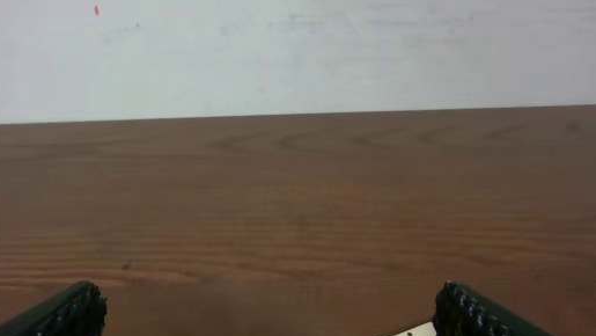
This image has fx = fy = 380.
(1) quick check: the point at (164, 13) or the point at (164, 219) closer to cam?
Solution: The point at (164, 219).
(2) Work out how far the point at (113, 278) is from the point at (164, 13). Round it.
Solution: 38 cm.
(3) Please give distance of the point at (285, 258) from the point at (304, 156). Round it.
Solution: 19 cm.
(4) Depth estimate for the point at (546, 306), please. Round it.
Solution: 30 cm.
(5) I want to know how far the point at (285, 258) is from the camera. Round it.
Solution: 34 cm.
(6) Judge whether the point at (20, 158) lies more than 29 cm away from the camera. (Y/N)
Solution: Y.
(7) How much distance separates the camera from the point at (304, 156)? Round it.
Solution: 50 cm.
